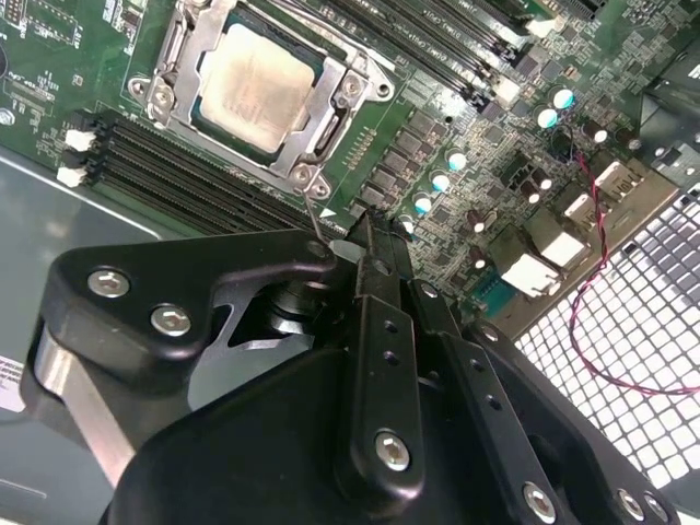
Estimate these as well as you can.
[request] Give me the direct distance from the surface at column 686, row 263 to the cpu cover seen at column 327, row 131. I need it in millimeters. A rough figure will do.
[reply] 149 millimetres.
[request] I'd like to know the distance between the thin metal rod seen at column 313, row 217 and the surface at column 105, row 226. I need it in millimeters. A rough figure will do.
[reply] 105 millimetres.
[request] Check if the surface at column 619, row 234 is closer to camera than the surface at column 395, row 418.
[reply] No.
